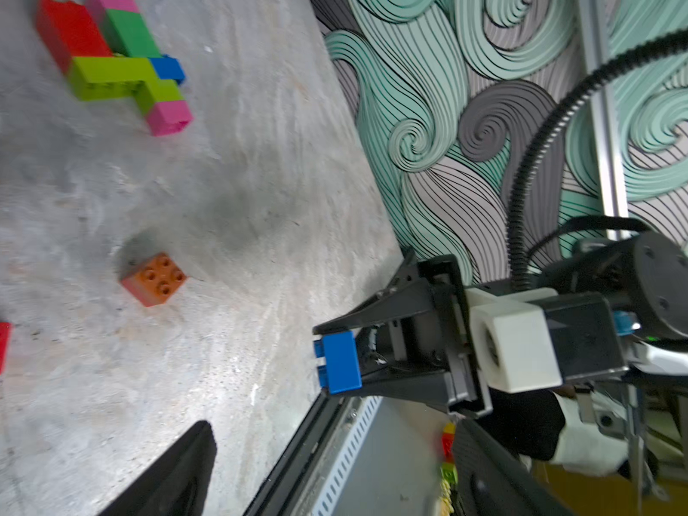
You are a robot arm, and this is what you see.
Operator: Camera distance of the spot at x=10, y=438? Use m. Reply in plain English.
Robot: I'd estimate 0.186 m.
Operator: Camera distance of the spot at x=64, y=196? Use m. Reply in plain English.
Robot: I'd estimate 0.232 m.
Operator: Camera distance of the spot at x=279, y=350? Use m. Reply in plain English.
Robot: I'd estimate 0.374 m.
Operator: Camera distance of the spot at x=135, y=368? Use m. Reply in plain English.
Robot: I'd estimate 0.249 m.
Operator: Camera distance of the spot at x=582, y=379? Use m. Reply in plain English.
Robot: I'd estimate 0.120 m.
